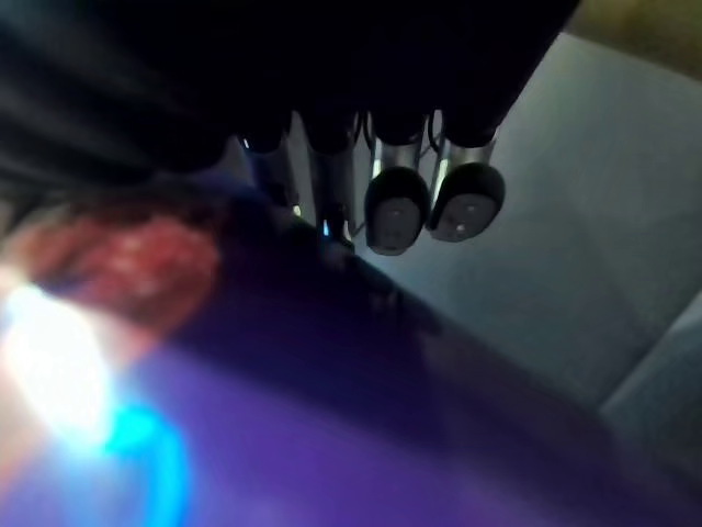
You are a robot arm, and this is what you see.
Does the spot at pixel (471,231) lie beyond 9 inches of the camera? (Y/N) N.
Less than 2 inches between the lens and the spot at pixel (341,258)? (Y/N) N.
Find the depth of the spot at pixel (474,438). 2.8 inches.
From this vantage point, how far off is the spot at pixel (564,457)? 3.0 inches.
